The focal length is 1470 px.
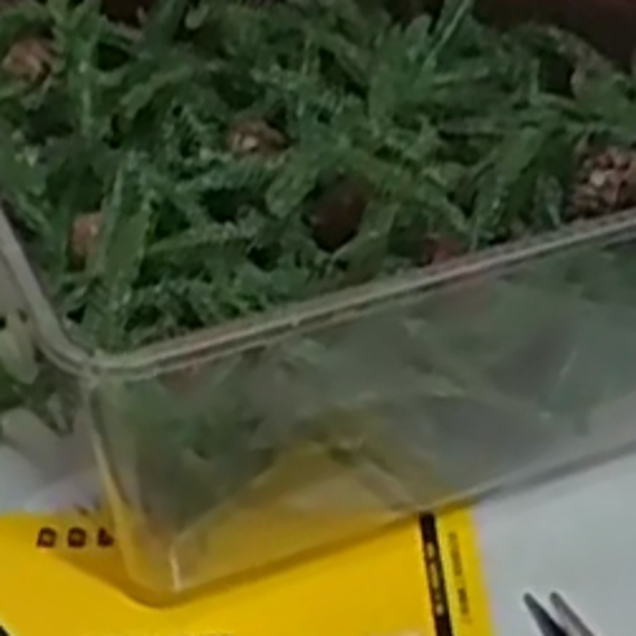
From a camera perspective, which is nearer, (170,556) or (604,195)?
(170,556)

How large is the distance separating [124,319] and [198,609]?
0.373 ft

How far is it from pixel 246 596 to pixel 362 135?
0.595 ft

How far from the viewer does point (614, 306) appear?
0.61 meters

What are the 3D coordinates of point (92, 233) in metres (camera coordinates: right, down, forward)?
(-0.085, -0.032, 0.549)

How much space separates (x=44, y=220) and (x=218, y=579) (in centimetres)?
16.3

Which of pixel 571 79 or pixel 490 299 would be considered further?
pixel 571 79

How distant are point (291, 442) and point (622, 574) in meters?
0.15

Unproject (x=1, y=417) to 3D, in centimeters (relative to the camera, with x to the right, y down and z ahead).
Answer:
(-13.4, 4.2, 61.4)

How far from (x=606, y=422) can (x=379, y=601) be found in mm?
112

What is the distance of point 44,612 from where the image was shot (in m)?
0.54

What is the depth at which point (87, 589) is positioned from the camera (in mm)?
549

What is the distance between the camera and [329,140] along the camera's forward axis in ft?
1.85

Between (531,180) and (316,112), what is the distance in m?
0.09

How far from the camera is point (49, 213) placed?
588mm

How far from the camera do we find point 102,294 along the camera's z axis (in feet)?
1.67

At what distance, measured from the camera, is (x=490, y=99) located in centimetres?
64.0

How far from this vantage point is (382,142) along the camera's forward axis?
564 millimetres

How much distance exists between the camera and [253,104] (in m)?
0.61

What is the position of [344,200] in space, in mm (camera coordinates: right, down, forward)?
(10, -45, 566)

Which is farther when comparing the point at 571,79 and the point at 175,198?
the point at 571,79
